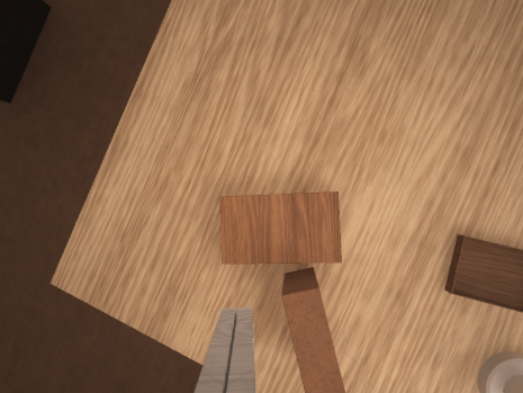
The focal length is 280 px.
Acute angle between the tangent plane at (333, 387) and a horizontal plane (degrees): 0°
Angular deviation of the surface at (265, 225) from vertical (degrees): 90°
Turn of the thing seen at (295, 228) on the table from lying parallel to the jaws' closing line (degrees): 1°
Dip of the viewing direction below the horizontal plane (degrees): 83°
